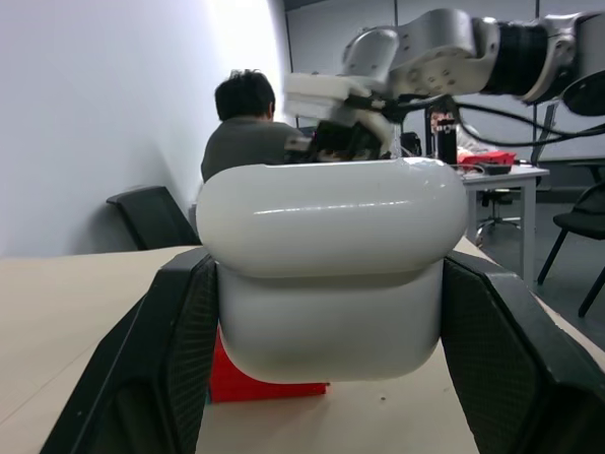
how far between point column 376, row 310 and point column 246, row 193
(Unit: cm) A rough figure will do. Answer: Just about 4 centimeters.
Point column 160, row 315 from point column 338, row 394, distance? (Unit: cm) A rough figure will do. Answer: 24 centimeters
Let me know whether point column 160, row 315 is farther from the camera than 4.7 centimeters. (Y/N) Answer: Y
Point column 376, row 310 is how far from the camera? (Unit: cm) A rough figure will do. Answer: Close to 8 centimeters.
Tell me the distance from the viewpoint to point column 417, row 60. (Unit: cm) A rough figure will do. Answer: It's about 33 centimeters away.
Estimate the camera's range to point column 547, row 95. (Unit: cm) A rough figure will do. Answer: About 35 centimeters from the camera.
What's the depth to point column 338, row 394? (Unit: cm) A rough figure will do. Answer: I'd say 28 centimeters.
